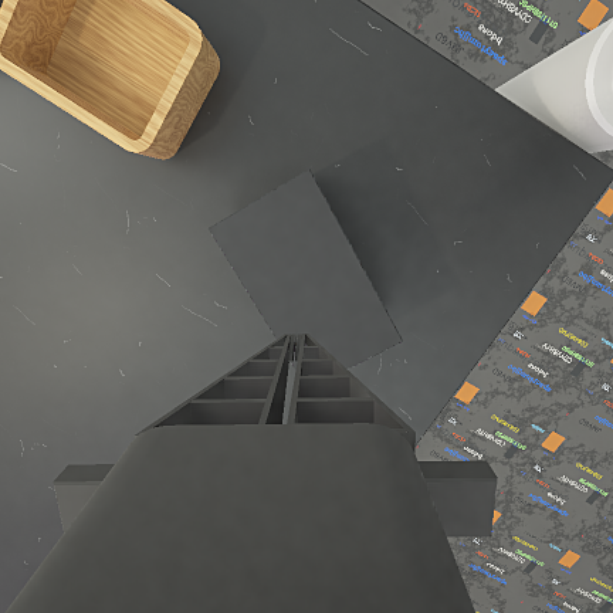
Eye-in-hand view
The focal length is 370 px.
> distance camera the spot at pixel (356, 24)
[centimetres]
Close to 24.7 centimetres.
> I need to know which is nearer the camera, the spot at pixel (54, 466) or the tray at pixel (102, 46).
The tray at pixel (102, 46) is closer.
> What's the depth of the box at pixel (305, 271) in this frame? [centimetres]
Close to 23.1 centimetres.
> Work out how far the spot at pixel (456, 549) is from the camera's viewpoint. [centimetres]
Maybe 125.3 centimetres.
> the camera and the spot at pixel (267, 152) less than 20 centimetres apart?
No.
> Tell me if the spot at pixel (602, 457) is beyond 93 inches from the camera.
No.
